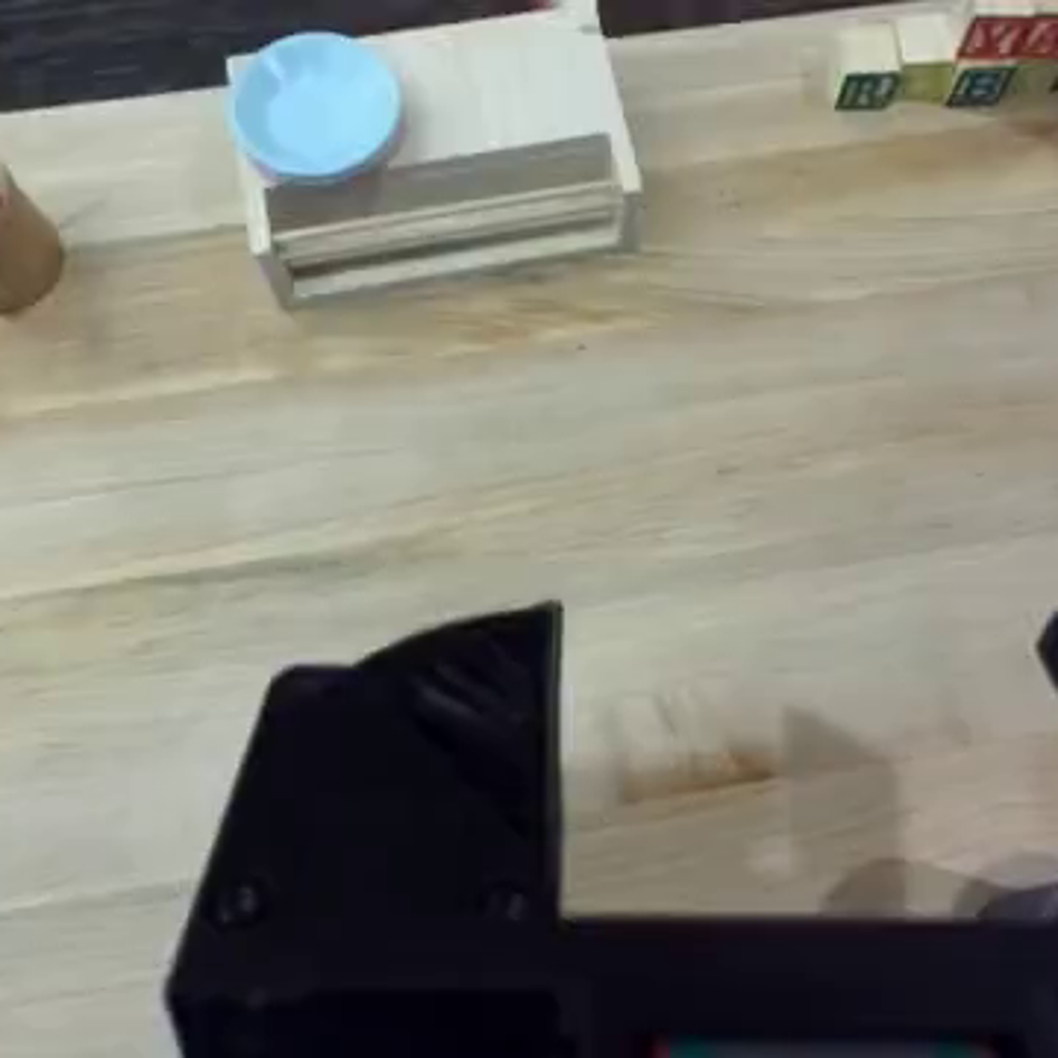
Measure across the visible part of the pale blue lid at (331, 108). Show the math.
Actual span ≈ 8.1 cm
Edge pixels: (230, 108), (404, 108)
Apparent span = 404 - 230 = 174 px
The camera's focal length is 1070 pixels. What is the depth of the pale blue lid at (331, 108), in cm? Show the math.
Depth = focal length * actual span / apparent span = 1070 * 8.1 / 174 = 49.8 cm
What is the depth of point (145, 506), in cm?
51.0
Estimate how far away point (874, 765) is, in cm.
47.9
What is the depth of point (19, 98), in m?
1.401
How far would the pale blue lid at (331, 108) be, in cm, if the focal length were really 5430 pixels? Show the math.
Depth = focal length * actual span / apparent span = 5430 * 8.1 / 174 = 252.8 cm
